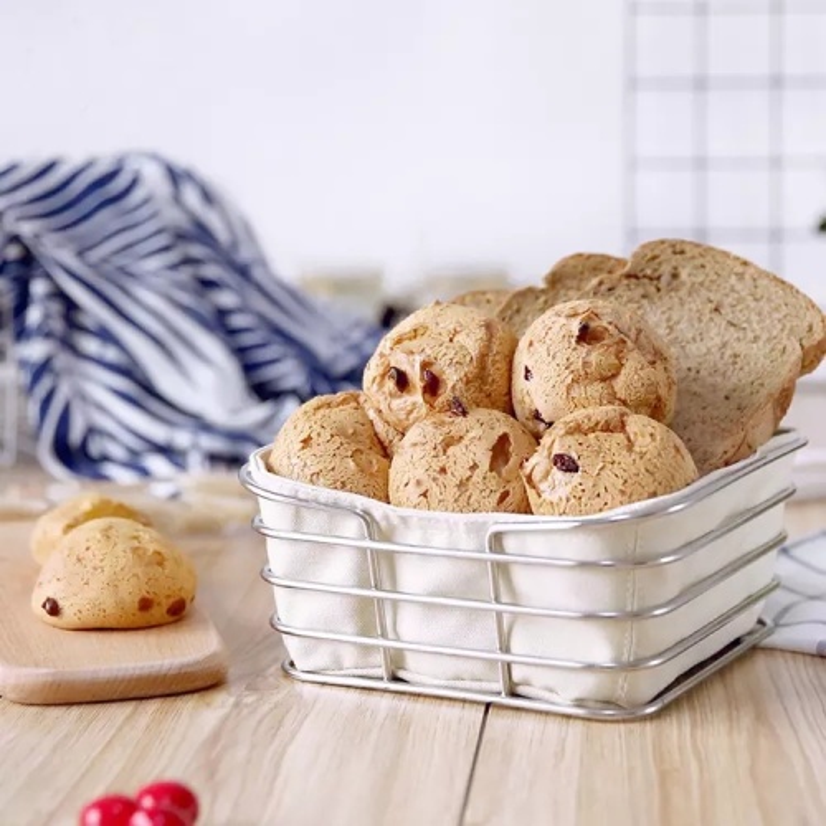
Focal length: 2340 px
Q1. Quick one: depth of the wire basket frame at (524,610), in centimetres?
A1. 99.6 cm

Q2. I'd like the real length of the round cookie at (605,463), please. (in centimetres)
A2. 7.0 cm

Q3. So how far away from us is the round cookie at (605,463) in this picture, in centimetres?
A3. 98.7 cm

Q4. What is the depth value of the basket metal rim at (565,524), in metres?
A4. 0.971 m

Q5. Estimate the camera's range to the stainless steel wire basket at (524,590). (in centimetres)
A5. 100.4 cm

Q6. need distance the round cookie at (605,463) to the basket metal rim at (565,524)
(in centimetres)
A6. 3.4 cm

